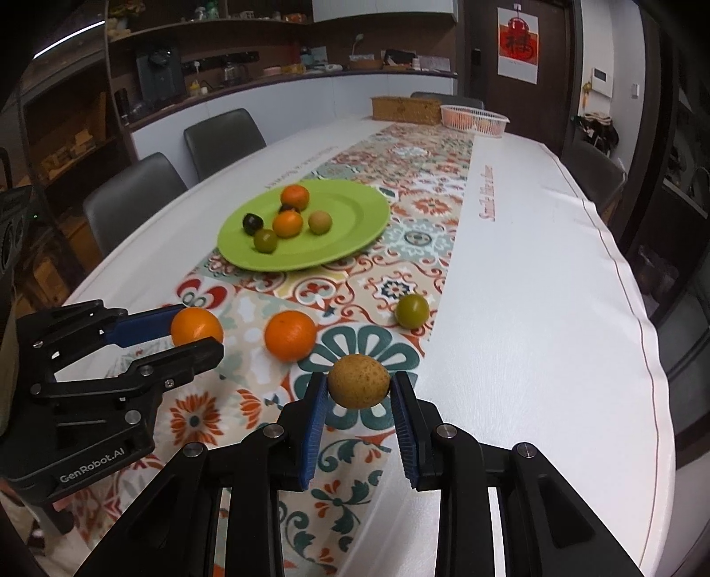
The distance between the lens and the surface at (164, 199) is 28 inches.
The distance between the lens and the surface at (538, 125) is 59 inches.
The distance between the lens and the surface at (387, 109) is 33 inches.
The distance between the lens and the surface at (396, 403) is 4 inches.
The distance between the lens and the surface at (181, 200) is 19 inches.
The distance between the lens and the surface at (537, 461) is 2 inches.
